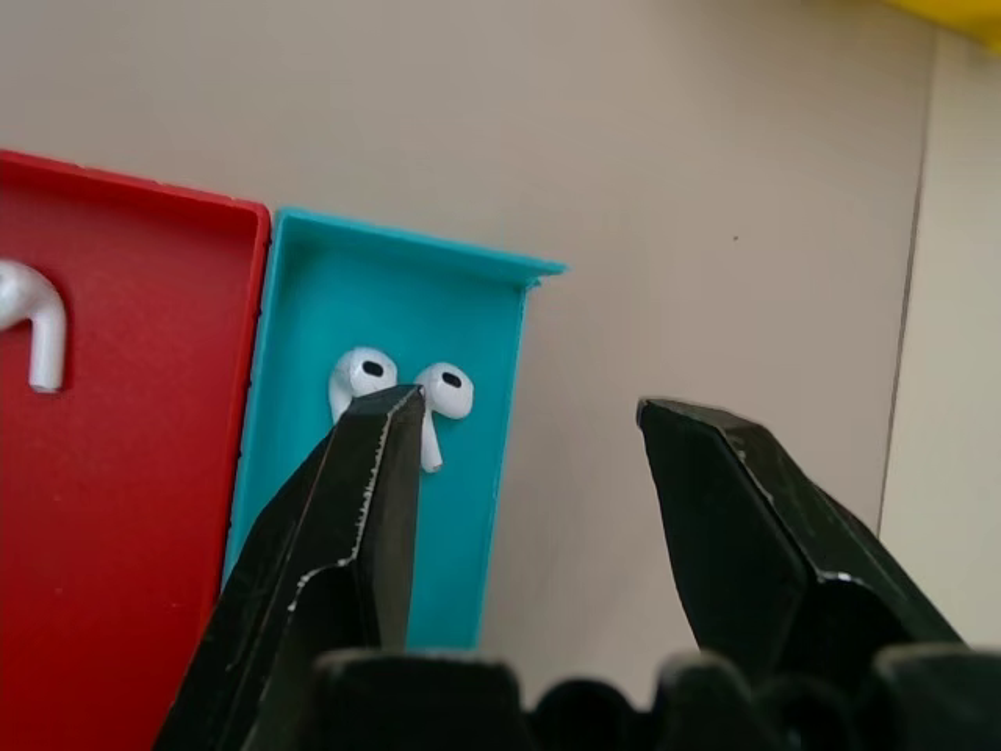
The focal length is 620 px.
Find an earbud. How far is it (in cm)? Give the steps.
Position in the image: (28, 298)
Edge pixels: (32, 269), (32, 387)
Size in pixels = 387 − 269 = 118 px
True size ≈ 2.6 cm
Distance = focal length × true size / size in pixels = 620 × 2.6 / 118 = 13.7 cm
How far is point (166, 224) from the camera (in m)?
0.146
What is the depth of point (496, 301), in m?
0.171
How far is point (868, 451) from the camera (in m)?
0.230
